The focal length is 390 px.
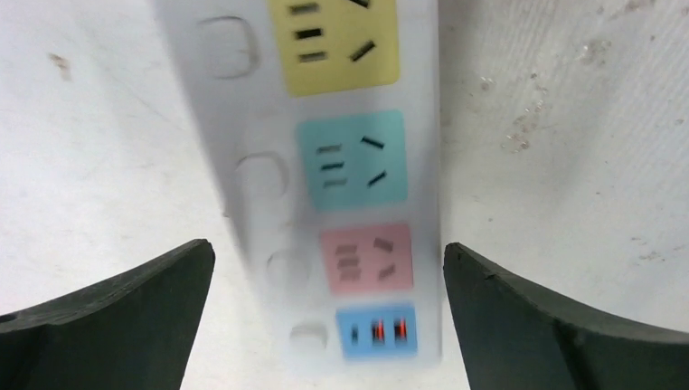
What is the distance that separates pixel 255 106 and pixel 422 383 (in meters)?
0.222

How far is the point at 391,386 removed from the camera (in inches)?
10.59

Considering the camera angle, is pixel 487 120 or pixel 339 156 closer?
pixel 339 156

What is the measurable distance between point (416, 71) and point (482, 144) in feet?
0.187

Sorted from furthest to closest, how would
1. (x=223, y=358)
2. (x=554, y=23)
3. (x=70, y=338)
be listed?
(x=223, y=358) → (x=554, y=23) → (x=70, y=338)

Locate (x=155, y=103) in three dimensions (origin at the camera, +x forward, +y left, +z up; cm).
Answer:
(17.0, 8.3, 4.0)

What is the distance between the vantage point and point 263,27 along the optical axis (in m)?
0.111

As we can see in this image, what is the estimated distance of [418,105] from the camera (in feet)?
0.407

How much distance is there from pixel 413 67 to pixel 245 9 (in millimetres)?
51

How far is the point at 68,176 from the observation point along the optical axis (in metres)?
0.200

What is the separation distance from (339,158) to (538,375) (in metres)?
0.083

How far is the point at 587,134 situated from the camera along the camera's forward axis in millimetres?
153

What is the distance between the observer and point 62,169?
19.8 centimetres

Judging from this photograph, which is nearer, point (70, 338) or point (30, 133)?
point (70, 338)

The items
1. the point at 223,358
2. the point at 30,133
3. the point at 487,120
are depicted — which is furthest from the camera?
the point at 223,358

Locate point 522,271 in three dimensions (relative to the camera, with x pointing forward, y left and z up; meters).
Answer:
(0.196, -0.089, -0.039)

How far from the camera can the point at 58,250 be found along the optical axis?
0.768ft

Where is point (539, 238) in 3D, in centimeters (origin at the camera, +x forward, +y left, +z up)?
(18.3, -9.1, -2.0)

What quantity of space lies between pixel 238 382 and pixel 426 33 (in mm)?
280

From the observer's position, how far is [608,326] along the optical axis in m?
0.072

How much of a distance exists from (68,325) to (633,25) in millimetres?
178

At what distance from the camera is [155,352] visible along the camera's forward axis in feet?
0.336

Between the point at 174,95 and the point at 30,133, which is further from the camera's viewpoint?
the point at 30,133
